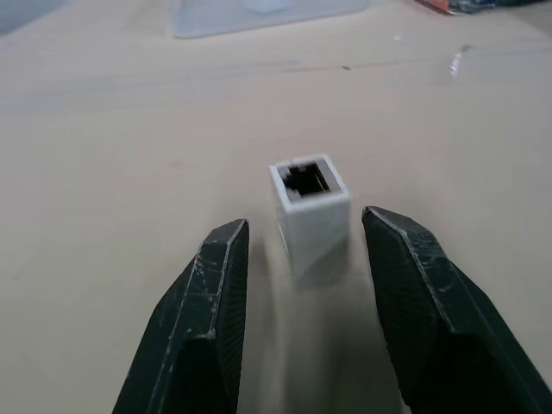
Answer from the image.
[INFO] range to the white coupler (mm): 90
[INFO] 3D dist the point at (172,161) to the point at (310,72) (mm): 118
